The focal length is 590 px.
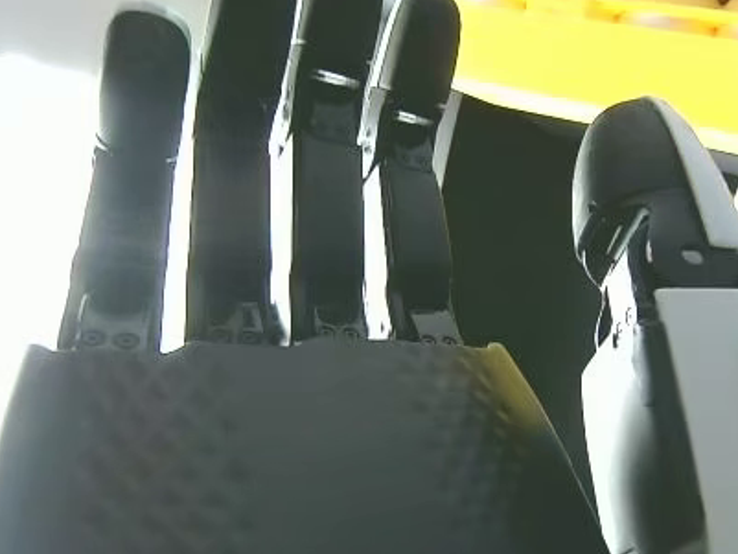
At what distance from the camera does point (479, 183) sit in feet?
2.084

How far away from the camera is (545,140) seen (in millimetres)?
660

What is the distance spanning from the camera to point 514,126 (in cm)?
64.3

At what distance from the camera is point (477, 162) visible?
24.96 inches

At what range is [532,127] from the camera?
65.3cm

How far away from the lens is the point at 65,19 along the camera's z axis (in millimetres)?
338
